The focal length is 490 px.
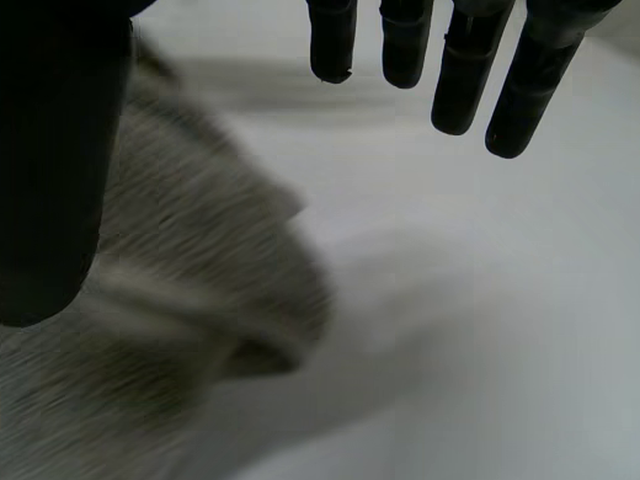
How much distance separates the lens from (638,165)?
1.506 feet

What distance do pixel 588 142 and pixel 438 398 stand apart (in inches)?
13.30

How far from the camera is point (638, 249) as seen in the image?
368mm

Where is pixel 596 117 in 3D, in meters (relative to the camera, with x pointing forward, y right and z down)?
(0.517, 0.293, -0.130)

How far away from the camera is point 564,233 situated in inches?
14.53

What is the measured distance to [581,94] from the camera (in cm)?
55.7

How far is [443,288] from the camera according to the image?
1.049 feet

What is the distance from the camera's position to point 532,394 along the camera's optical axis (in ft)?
0.908

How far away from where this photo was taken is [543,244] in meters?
0.357

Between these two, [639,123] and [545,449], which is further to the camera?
[639,123]

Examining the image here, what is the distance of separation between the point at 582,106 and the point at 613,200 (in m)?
0.172

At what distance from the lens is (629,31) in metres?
0.671

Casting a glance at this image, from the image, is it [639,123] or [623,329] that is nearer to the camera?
[623,329]

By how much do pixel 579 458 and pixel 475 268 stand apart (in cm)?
12.8

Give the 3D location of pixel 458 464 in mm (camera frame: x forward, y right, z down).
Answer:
(247, 71, 116)

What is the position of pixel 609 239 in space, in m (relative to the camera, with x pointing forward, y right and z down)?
(0.372, 0.221, 0.000)

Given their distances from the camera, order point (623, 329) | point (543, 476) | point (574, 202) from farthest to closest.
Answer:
point (574, 202), point (623, 329), point (543, 476)

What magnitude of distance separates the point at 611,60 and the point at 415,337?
0.570 m

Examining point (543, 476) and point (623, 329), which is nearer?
point (543, 476)

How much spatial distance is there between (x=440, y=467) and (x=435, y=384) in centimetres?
4.5

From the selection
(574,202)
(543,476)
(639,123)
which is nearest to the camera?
(543,476)

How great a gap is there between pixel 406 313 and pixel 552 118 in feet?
1.036

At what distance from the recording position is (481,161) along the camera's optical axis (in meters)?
0.420
